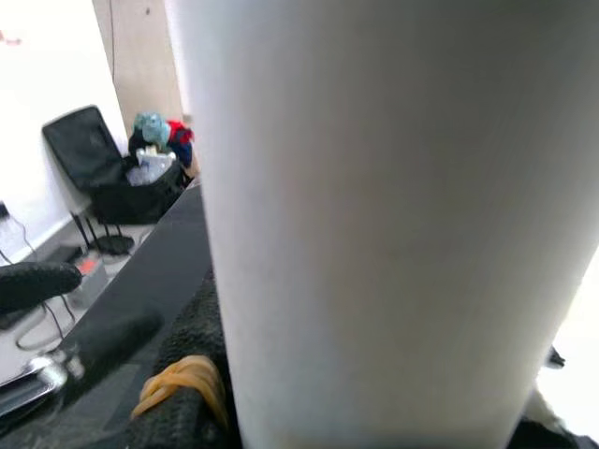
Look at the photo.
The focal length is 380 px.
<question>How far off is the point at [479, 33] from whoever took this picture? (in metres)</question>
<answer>0.037</answer>
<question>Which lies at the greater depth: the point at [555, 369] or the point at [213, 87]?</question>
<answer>point at [555, 369]</answer>
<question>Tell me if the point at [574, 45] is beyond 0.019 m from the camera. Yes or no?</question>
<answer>Yes.</answer>
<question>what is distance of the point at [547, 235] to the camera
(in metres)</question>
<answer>0.045</answer>
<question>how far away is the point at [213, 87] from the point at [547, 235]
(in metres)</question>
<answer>0.044</answer>
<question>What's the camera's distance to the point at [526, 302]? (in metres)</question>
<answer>0.050</answer>
